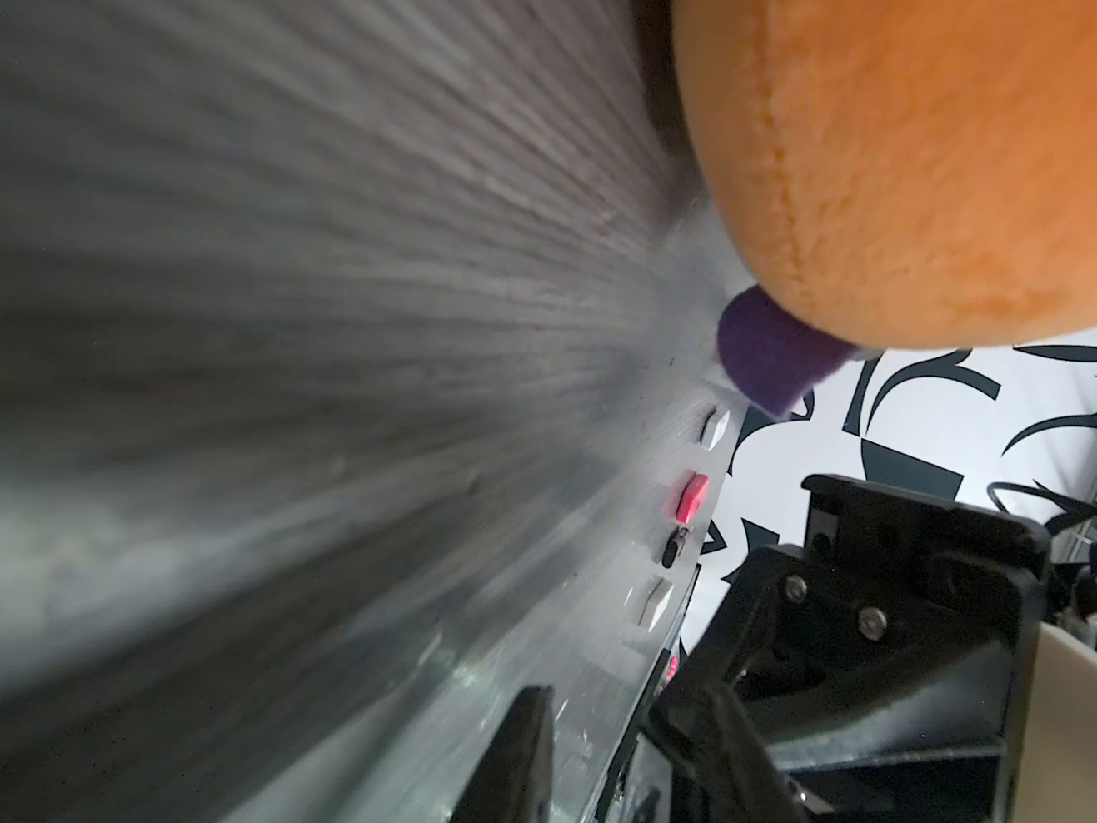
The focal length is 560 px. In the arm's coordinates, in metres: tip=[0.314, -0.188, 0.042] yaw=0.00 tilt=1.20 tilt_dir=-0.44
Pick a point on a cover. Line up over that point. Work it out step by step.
Cover: at (640, 816)
Going straight down, the gripper lands at: (475, 652)
Error right in the image ≈ -0.009 m (measured parallel to the ground, though from here the point appears right of the landing spot)
Error up in the image ≈ -0.015 m
Image right, in the arm's axes = (cos(yaw), sin(yaw)) = (cos(0.00), sin(0.00)) = (1.000, 0.000)
Image up, in the arm's axes = (-sin(yaw), cos(yaw)) = (0.000, 1.000)
Move = error right × image right + error up × image up = -0.009 × (1.000, 0.000) + (-0.015) × (0.000, 1.000) = (-0.009, -0.015) m
New position = tip + move = (0.314, -0.188) + (-0.009, -0.015) = (0.305, -0.203) m
Length of the move = √((-0.009)² + (-0.015)²) = 0.017 m
Lined up before moving (within 0.02 m)? 0.017 < 0.02, so yes
